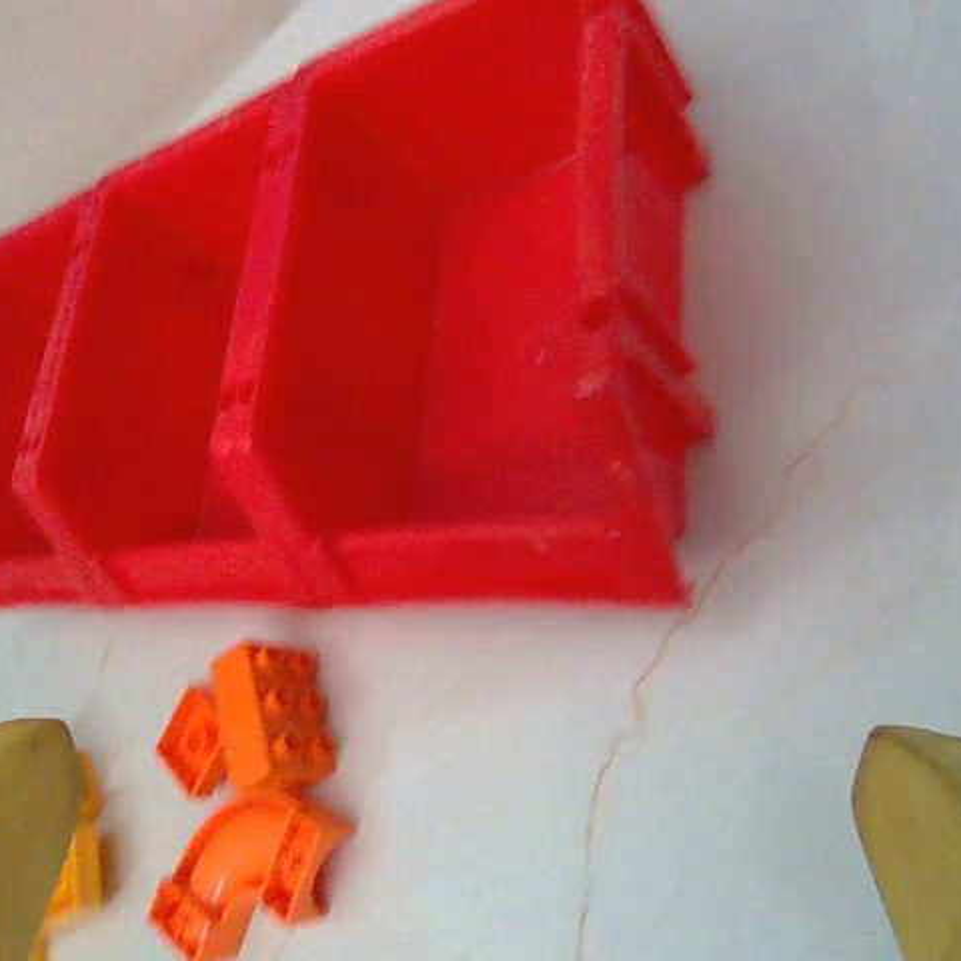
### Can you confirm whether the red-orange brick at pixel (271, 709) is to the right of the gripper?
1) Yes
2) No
2

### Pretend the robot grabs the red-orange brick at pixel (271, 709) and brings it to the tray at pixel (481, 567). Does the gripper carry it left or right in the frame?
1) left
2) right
2

